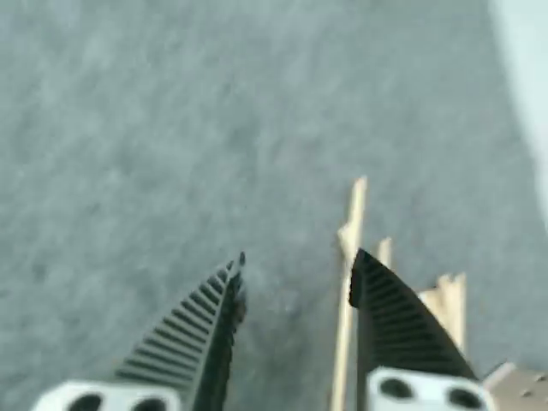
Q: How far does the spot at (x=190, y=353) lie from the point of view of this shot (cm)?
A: 8.4
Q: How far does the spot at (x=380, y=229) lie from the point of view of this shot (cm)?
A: 24.2
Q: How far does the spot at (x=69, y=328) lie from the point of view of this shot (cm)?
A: 13.7
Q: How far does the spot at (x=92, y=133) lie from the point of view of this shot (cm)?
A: 15.2
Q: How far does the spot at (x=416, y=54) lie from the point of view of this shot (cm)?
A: 29.8
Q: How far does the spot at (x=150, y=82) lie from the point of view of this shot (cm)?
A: 16.9
